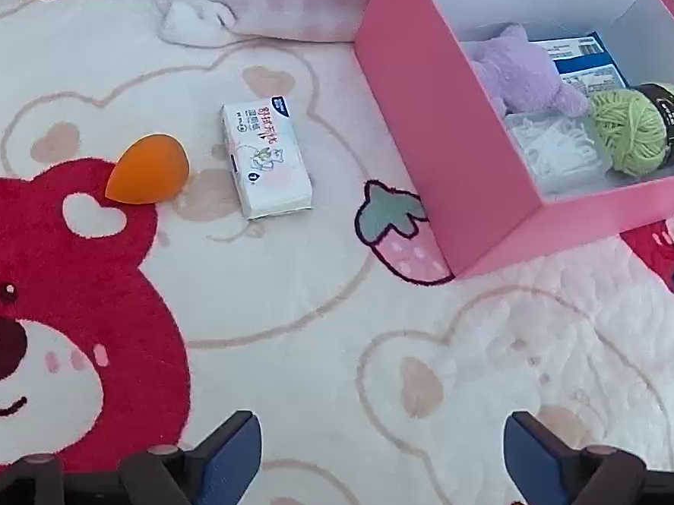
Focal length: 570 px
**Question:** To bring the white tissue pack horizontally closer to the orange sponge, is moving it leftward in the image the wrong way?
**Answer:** no

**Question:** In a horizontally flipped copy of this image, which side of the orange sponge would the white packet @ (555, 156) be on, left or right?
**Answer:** left

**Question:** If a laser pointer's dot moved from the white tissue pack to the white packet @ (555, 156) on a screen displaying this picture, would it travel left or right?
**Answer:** right

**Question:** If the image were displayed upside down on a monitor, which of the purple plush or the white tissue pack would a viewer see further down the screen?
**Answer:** the purple plush

